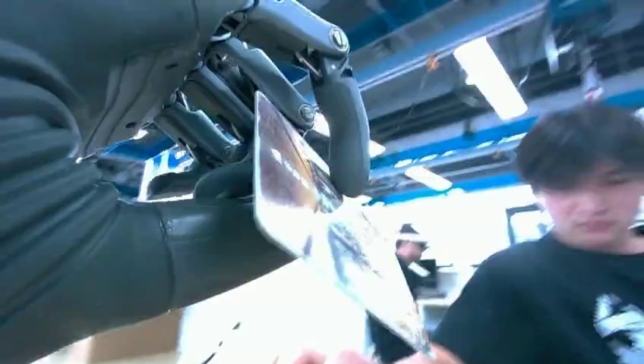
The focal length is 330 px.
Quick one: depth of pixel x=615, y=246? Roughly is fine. 52 cm.
